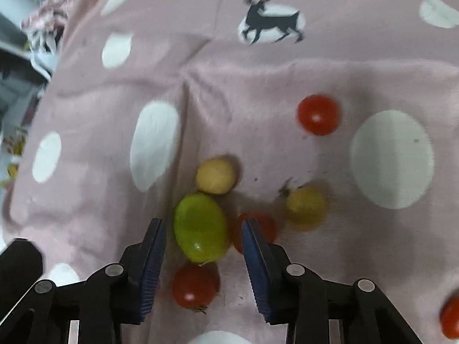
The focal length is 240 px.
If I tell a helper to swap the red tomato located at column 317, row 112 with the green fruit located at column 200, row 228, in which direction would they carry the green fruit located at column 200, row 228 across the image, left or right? Right.
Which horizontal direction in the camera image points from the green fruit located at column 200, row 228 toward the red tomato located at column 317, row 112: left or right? Right.
